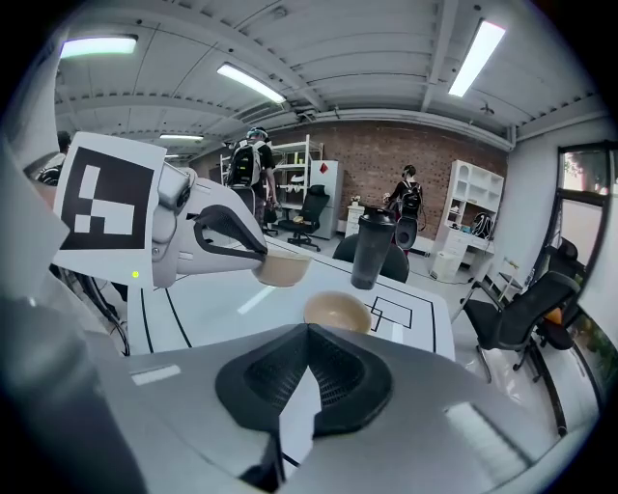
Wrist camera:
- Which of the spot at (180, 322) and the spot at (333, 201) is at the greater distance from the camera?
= spot at (333, 201)
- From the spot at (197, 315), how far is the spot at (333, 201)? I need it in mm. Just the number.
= 2630
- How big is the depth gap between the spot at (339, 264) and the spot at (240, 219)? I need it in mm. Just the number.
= 340
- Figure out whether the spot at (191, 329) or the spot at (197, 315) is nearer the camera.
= spot at (191, 329)
